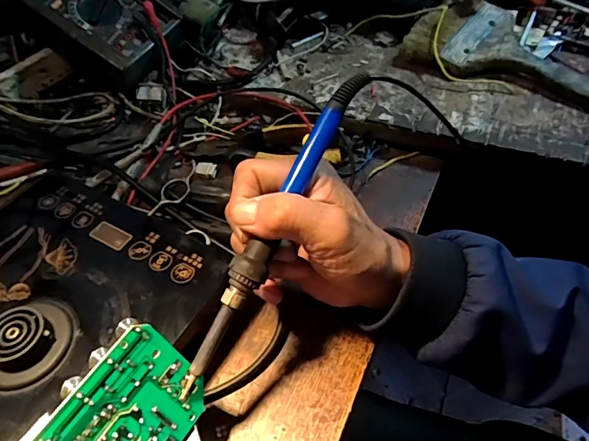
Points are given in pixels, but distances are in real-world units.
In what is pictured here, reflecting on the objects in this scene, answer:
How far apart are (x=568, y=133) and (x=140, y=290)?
37.8cm

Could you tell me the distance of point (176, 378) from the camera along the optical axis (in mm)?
249

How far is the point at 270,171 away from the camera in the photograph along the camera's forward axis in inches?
10.44

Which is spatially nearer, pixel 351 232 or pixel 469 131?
pixel 351 232

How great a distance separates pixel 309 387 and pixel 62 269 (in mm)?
191

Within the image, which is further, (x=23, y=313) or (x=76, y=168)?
(x=76, y=168)

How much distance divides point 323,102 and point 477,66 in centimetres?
15.7

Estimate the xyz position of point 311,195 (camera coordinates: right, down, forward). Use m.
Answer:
(0.010, -0.015, 0.266)

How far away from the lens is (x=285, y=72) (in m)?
0.472

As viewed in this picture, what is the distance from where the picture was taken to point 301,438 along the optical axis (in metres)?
0.280

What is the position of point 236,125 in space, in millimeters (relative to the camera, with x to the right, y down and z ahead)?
(-60, -98, 458)

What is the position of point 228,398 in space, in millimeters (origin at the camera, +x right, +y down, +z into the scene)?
(-44, 119, 297)

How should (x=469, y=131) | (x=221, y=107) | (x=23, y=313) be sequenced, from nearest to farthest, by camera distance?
(x=23, y=313), (x=469, y=131), (x=221, y=107)

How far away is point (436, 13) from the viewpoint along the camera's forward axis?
46.3cm

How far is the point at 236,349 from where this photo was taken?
32.0cm

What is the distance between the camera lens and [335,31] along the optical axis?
0.522m

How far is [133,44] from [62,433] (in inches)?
15.63

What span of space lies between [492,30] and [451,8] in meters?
0.047

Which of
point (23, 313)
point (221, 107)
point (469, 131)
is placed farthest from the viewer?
point (221, 107)

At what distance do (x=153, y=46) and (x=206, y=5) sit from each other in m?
0.132

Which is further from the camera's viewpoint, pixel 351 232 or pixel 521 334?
pixel 521 334

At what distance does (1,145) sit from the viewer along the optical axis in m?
0.456

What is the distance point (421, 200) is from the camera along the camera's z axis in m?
0.399
